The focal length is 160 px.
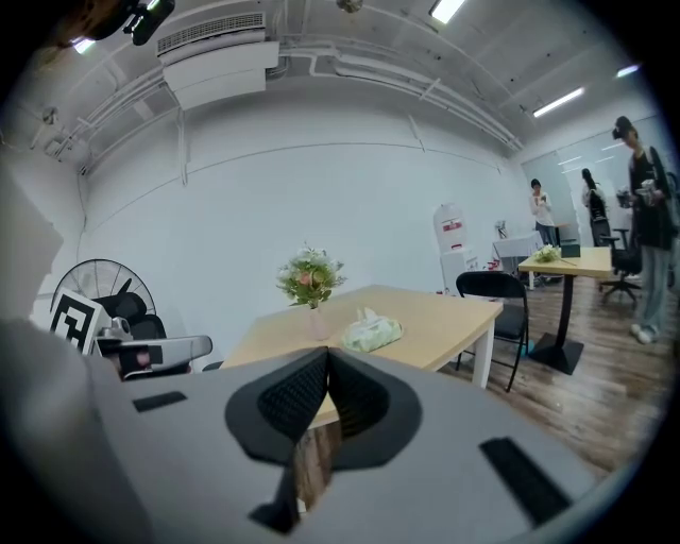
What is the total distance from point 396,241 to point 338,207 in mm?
615

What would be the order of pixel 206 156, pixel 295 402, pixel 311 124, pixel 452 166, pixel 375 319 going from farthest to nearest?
pixel 452 166, pixel 311 124, pixel 206 156, pixel 375 319, pixel 295 402

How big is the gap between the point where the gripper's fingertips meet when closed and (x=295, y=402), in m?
0.041

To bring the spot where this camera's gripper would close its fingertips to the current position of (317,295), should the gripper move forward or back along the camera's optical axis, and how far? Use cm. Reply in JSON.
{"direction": "forward", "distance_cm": 42.6}

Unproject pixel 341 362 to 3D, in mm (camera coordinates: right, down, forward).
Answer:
(5, 57, 92)

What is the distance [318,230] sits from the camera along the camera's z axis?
4.099ft

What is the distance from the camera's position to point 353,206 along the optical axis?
1.320 m

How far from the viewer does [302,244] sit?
1222 mm

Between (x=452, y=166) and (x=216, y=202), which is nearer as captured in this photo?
(x=216, y=202)

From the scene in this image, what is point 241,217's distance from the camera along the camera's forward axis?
1112mm

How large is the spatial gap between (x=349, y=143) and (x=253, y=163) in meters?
0.909

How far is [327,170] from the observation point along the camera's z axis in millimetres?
1271

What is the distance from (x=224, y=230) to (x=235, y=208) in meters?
0.186

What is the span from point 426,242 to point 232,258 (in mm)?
1777

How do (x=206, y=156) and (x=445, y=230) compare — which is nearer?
(x=206, y=156)

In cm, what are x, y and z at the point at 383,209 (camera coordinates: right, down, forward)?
(44.7, -56.3, 138.7)

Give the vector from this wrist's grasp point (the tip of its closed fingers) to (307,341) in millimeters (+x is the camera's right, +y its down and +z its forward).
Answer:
(-96, 218, 478)

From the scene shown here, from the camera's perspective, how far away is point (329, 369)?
101 mm

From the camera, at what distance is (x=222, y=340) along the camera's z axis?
1.076 meters

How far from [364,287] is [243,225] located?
1.068m

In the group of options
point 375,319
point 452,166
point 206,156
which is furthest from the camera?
point 452,166

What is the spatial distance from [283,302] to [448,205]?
1790 millimetres

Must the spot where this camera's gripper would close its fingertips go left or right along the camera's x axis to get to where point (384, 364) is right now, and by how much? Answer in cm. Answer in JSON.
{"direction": "right", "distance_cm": 3.6}

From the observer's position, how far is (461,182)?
1.690 m

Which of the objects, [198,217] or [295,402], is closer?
[295,402]

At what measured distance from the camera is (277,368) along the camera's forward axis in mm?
79

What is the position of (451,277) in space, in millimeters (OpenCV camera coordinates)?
(1215, 70, 1459)
